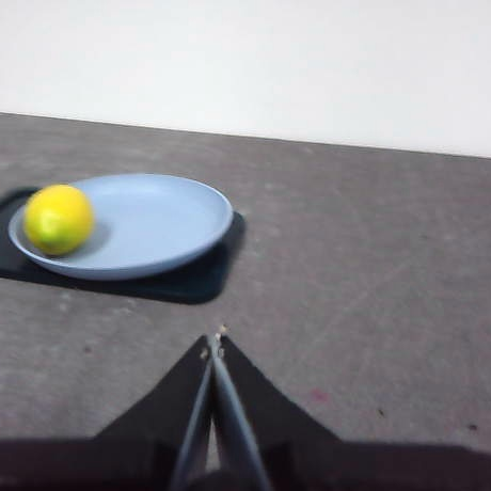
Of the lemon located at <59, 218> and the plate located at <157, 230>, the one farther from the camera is the plate.
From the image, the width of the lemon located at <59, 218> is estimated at 6 centimeters.
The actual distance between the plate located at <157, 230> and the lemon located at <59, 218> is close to 10 centimeters.
